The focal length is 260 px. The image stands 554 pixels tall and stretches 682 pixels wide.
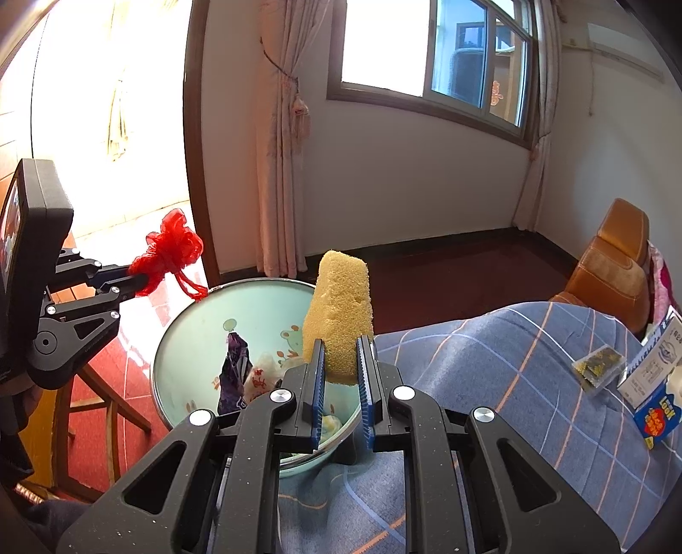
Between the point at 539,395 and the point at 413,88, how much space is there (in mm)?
1370

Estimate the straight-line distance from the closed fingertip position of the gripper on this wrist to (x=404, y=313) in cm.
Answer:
107.5

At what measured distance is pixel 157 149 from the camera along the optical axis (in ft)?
5.734

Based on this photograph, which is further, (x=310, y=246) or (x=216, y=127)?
(x=310, y=246)

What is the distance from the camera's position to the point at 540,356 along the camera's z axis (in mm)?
208

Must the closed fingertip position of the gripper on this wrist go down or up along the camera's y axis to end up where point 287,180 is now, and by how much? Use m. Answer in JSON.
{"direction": "up", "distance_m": 0.383}

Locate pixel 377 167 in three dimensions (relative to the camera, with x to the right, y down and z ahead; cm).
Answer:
(18.5, -52.0, 114.0)

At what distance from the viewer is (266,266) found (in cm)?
103.8

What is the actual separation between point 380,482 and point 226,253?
42.35 inches

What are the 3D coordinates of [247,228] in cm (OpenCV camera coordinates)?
(-36.3, -20.7, 101.6)

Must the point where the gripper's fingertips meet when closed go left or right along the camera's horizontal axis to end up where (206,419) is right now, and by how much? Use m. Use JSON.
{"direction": "left", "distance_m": 0.040}

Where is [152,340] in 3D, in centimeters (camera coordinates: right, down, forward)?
(-77.4, 25.5, 88.8)

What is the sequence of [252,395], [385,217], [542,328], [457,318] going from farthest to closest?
[385,217] → [457,318] → [252,395] → [542,328]

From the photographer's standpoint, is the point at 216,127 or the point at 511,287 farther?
the point at 511,287

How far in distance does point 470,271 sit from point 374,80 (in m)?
1.221

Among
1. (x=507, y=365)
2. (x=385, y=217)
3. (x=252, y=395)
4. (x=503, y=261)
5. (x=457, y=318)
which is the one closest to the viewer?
(x=507, y=365)

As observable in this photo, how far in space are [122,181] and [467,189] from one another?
9.400 ft

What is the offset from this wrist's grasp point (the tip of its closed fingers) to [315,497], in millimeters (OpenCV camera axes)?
(-20, 152, 41)

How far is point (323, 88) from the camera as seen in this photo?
0.822 metres

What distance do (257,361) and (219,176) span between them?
780 millimetres

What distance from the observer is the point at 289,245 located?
1002 mm

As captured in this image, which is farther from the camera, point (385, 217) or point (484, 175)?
point (484, 175)

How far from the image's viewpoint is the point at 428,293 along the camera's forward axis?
1.286 m

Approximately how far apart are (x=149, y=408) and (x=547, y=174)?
289.8cm

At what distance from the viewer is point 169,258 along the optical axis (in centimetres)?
19.5

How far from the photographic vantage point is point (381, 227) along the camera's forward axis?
135.9cm

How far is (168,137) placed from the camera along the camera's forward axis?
1.732 m
